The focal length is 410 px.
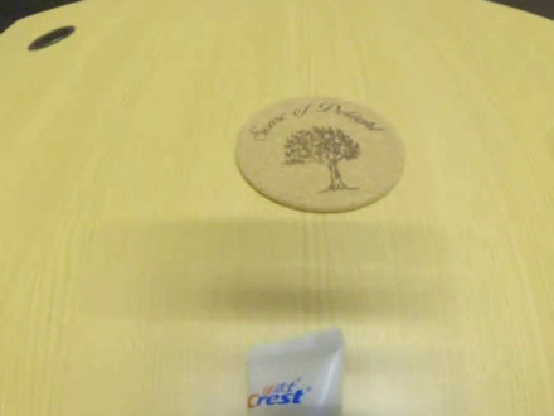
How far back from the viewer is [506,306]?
18.8 cm

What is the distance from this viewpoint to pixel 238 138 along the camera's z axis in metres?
0.260

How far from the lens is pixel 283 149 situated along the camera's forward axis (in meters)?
0.254

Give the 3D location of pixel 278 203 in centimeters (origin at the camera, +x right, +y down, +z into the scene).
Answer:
(0.1, -0.3, 23.0)

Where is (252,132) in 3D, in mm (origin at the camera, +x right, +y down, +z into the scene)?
(-16, -57, 263)

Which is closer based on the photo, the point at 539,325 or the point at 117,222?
the point at 539,325

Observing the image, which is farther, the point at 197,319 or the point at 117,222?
the point at 117,222

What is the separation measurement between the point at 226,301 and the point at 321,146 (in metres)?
0.127

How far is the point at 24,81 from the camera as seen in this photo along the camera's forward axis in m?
0.345

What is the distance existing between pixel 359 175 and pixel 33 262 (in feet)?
0.674

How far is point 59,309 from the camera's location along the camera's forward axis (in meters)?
0.192

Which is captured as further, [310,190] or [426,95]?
[426,95]

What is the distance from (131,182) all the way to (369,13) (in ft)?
1.111

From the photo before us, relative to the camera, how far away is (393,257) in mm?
208

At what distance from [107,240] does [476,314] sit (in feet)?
0.687

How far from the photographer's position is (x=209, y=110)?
0.931ft

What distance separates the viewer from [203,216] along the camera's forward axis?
0.741ft

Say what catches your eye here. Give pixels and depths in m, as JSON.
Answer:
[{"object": "round tan cork coaster", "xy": [320, 154], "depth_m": 0.251}, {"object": "pale yellow wood-grain counter", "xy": [66, 280], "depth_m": 0.203}]
